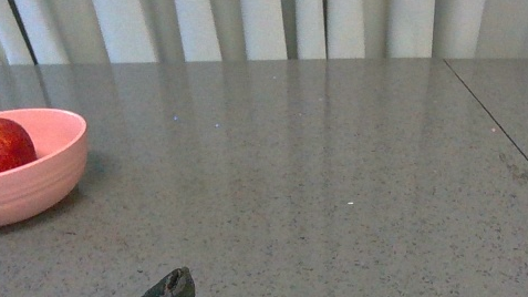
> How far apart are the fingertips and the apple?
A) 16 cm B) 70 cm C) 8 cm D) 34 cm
D
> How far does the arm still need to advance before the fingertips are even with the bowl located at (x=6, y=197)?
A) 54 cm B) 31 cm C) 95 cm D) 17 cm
D
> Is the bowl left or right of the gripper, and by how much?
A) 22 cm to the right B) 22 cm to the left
B
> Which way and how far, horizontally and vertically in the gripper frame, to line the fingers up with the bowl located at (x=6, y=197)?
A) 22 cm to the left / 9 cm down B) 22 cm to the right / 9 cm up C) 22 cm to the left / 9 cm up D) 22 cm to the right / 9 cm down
A
